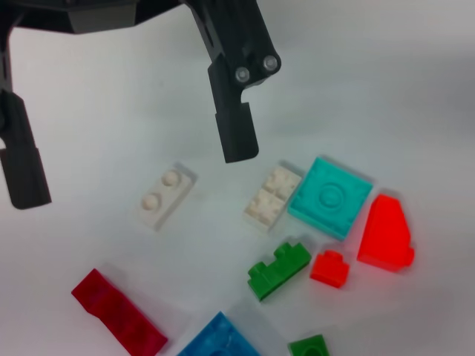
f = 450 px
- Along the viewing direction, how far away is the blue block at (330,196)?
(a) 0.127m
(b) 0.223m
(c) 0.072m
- b
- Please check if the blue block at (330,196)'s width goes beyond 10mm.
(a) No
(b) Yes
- b
